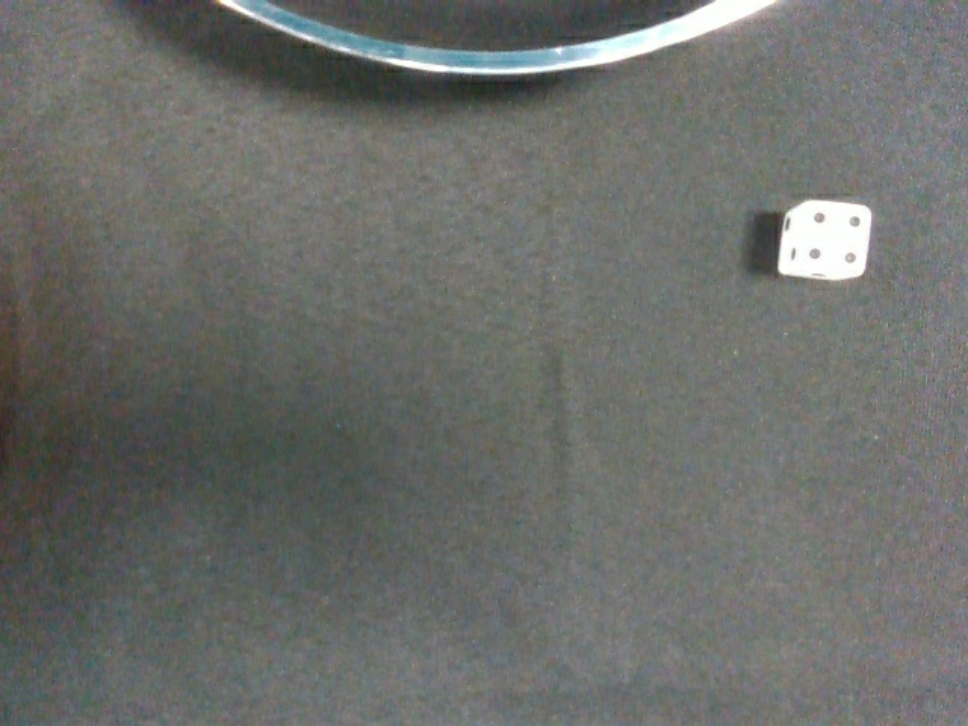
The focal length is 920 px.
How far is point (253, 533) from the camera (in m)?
0.234
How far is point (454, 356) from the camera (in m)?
0.233
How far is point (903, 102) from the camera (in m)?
0.233
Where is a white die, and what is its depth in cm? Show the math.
Location: (825, 241)
Edge pixels: (782, 235), (868, 245)
Size in pixels = sqrt((868 - 782)^2 + (245 - 235)^2) = 87 px
True size ≈ 2.0 cm
Depth = focal length * true size / size in pixels = 920 * 2.0 / 87 = 21.1 cm
